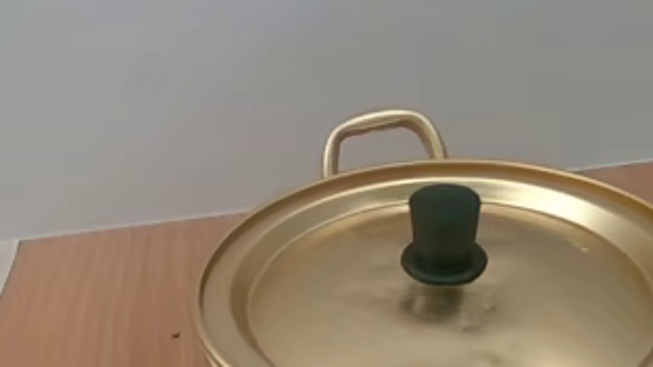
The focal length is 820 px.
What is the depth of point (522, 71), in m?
0.446
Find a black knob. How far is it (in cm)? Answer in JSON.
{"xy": [447, 232], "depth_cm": 25.7}
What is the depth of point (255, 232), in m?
0.317
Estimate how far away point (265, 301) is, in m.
0.284
